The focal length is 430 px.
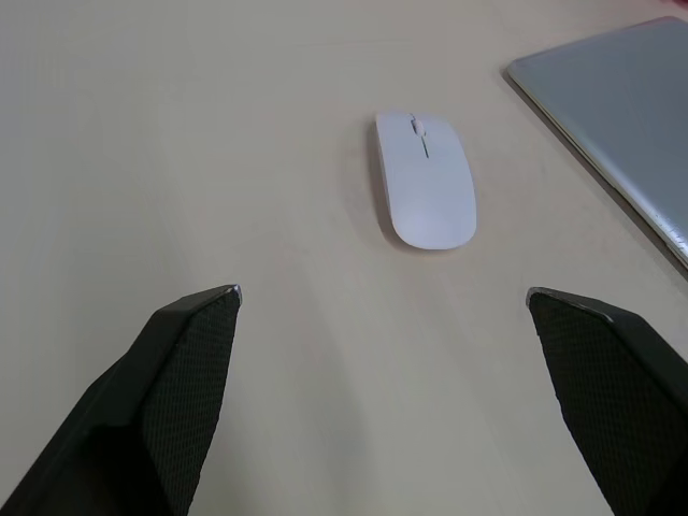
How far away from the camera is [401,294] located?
0.745 feet

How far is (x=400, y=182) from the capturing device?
0.258m

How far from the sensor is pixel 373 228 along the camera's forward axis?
0.249 meters

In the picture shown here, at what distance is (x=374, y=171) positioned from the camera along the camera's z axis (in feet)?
0.896

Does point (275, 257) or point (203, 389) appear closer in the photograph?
point (203, 389)

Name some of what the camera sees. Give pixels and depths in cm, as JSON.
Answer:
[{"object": "mouse", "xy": [425, 183], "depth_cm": 25.9}]

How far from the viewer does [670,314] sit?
0.246 metres

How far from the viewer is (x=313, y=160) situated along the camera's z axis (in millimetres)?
270

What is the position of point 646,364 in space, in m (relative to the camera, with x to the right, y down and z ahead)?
(0.047, 0.017, 0.064)

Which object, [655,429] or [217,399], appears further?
[217,399]

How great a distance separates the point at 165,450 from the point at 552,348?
0.078 m

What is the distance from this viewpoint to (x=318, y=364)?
19.8 centimetres

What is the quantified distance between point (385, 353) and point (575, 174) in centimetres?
20.4

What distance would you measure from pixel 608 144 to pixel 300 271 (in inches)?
10.09

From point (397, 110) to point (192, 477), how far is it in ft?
0.936

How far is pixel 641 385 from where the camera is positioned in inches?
2.52

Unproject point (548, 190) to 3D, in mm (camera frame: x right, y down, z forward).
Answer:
(141, -44, 288)
